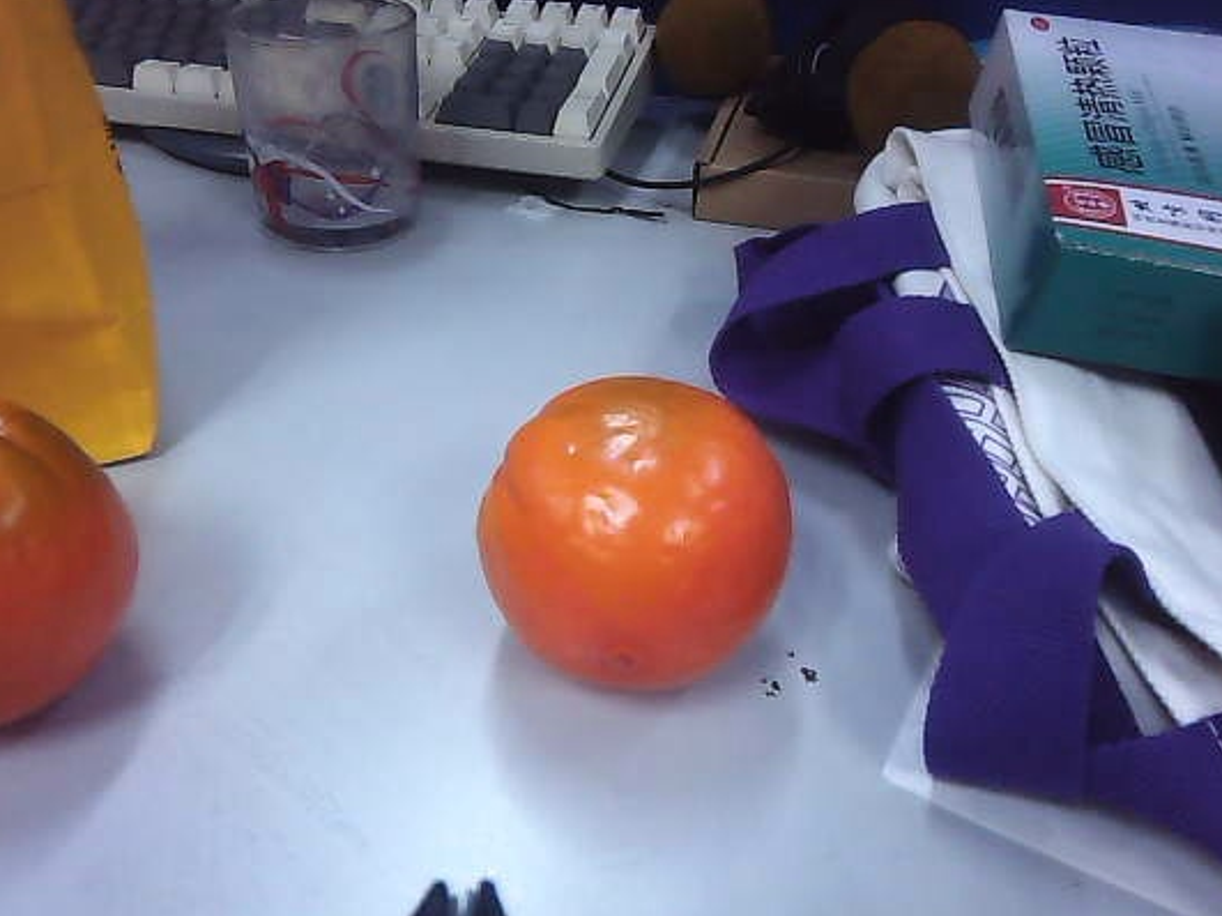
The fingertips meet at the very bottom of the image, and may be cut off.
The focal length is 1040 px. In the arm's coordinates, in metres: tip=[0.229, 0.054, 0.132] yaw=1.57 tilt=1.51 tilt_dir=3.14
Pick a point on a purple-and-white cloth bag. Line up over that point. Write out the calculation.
Purple-and-white cloth bag: at (1004, 521)
Where the gripper would land: below the picture
Gap right in the picture ≈ 0.115 m
Gap up in the picture ≈ 0.151 m
Picture right, in the arm's axes = (cos(yaw), sin(yaw)) = (cos(1.57), sin(1.57)) = (0.001, 1.000)
Picture up, in the arm's axes = (-sin(yaw), cos(yaw)) = (-1.000, 0.001)
Move = gap right × picture right + gap up × picture up = 0.115 × (0.001, 1.000) + 0.151 × (-1.000, 0.001) = (-0.151, 0.115) m
Goal = tip + move = (0.229, 0.054) + (-0.151, 0.115) = (0.078, 0.169) m
Distance to move = √((-0.151)² + 0.115²) = 0.190 m
Lined up already (within 0.02 m)? 0.190 ≥ 0.02, so no
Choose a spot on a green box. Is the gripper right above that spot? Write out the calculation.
Green box: at (1144, 189)
Where the gripper would land: below the picture
Gap right in the picture ≈ 0.163 m
Gap up in the picture ≈ 0.226 m
Picture right, in the arm's axes = (cos(yaw), sin(yaw)) = (cos(1.57), sin(1.57)) = (0.001, 1.000)
Picture up, in the arm's axes = (-sin(yaw), cos(yaw)) = (-1.000, 0.001)
Move = gap right × picture right + gap up × picture up = 0.163 × (0.001, 1.000) + 0.226 × (-1.000, 0.001) = (-0.226, 0.163) m
Goal = tip + move = (0.229, 0.054) + (-0.226, 0.163) = (0.003, 0.217) m
Distance to move = √((-0.226)² + 0.163²) = 0.279 m
Lined up (within 0.02 m)? 0.279 ≥ 0.02, so no
